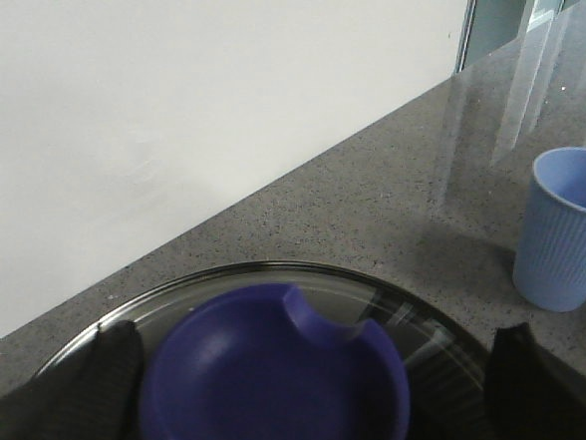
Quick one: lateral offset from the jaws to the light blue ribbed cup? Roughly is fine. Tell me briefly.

Best guess: 171 mm to the right.

